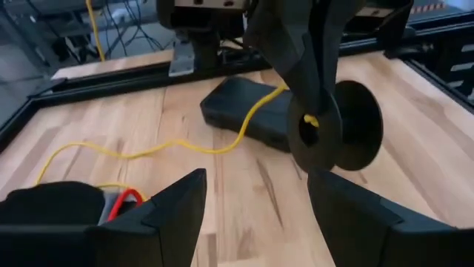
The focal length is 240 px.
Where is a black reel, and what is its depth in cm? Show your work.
Position in the image: (326, 144)
Edges: (288, 127), (382, 124)
Apparent size = sqrt((382 - 288)**2 + (127 - 124)**2) = 94 px
True size ~ 6.4 cm
Distance = focal length * true size / apparent size = 240 * 6.4 / 94 = 16.3 cm
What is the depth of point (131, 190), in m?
0.291
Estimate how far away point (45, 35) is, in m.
2.043
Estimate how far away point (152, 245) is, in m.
0.052
